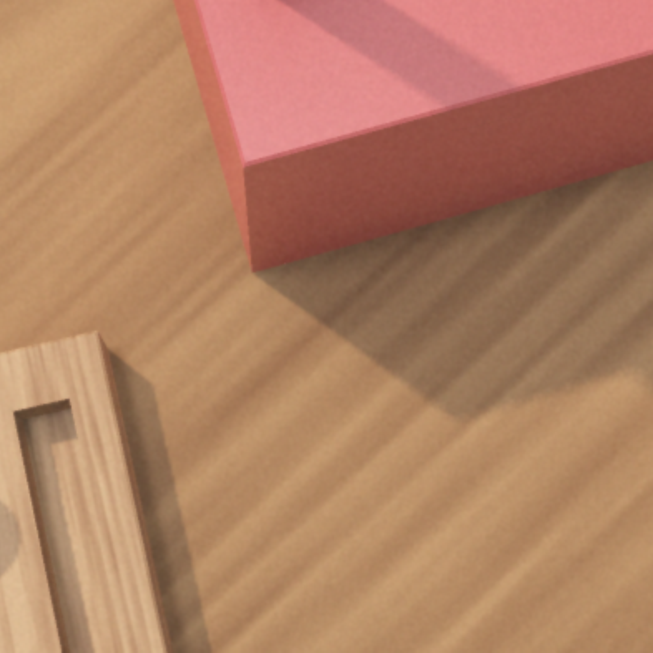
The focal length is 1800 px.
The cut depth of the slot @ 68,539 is 1 centimeter.
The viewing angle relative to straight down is 10 degrees.
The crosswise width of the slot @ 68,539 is 1 centimeter.
